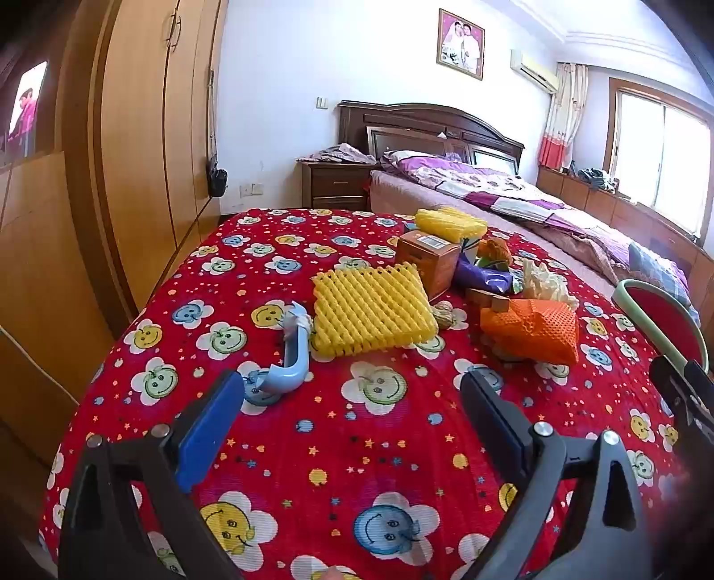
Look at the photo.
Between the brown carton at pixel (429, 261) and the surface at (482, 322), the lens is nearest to the surface at (482, 322).
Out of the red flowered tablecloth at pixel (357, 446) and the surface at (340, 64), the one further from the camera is the surface at (340, 64).
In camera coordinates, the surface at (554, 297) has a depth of 0.21 meters.
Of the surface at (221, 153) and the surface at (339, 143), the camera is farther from the surface at (339, 143).
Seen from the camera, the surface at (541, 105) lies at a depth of 2.13 meters.
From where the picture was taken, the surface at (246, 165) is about 1.71 meters away.
